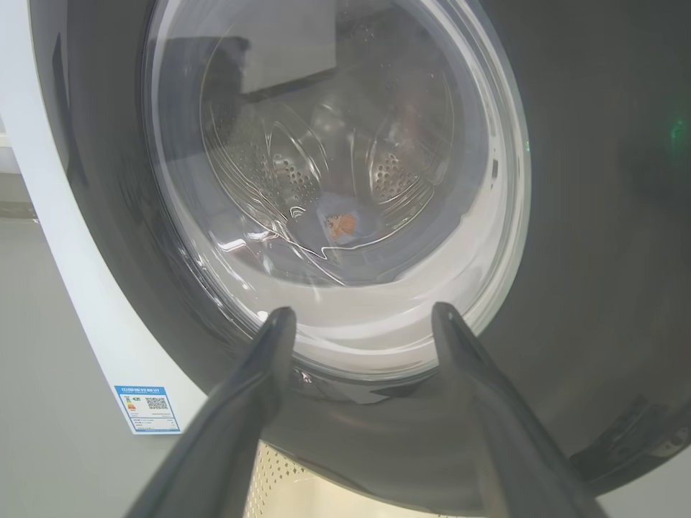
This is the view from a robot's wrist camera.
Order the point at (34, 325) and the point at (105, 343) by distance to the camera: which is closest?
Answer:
The point at (105, 343).
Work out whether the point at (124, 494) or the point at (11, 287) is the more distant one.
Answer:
The point at (11, 287).
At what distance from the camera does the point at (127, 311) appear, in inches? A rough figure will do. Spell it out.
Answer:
Sixteen inches.
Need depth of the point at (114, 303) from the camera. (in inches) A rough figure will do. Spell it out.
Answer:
Fifteen inches.
